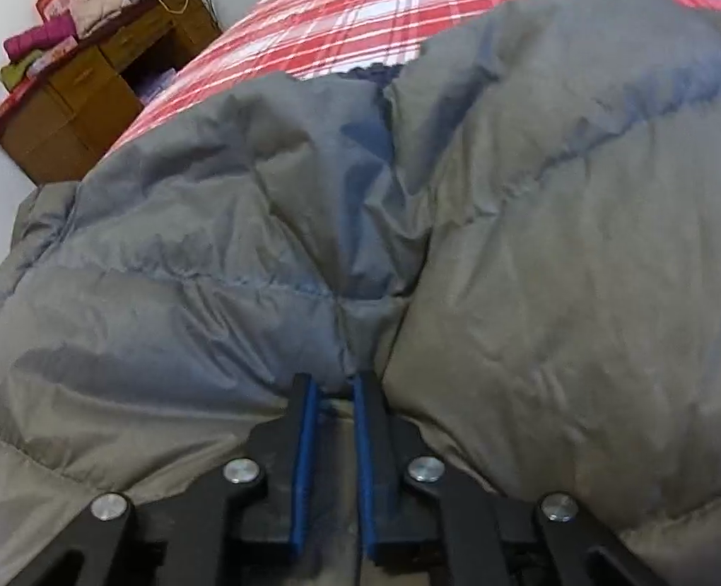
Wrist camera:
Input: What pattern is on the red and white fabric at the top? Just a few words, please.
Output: Plaid, or checked
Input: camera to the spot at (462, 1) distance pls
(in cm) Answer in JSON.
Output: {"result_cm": 31.1}
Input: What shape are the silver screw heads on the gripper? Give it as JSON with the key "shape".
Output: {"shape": "round"}
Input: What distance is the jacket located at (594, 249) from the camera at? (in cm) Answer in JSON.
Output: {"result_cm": 9.2}
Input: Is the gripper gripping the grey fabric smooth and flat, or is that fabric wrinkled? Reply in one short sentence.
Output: The grey fabric is wrinkled.
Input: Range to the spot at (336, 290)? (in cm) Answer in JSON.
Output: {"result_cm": 12.9}
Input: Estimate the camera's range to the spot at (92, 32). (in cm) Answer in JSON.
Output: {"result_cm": 115.7}
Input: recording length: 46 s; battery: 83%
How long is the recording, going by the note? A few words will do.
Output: 46 s
